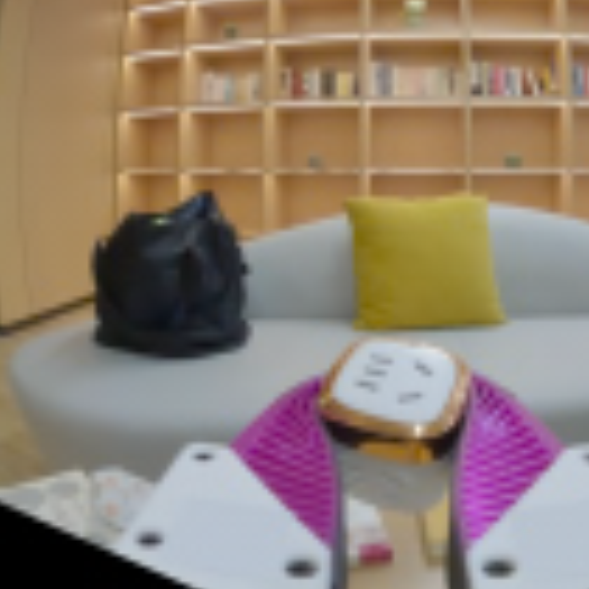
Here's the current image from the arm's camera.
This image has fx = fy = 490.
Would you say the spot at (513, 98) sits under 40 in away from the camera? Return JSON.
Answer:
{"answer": false}
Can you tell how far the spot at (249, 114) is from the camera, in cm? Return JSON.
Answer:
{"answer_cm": 288.1}
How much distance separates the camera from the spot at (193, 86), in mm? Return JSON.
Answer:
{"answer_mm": 2799}
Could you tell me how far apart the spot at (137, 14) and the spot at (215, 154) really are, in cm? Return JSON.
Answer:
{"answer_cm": 110.3}
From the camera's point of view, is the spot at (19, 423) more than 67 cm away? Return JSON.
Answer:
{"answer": true}
